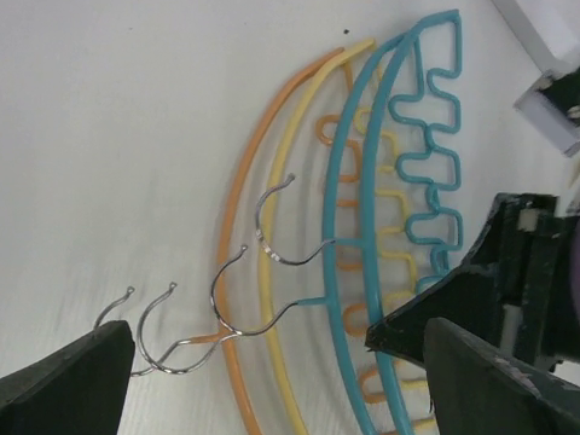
How far ahead of the fingertips is the metal hook near (x=277, y=257), measured along the gripper's pointing direction? -> ~159 mm
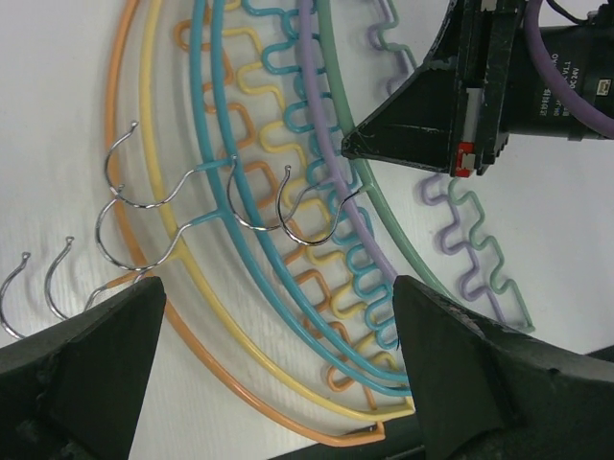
How far ahead of the fingertips is the metal hook near (x=302, y=241), measured along the gripper's pointing direction? -> ~119 mm
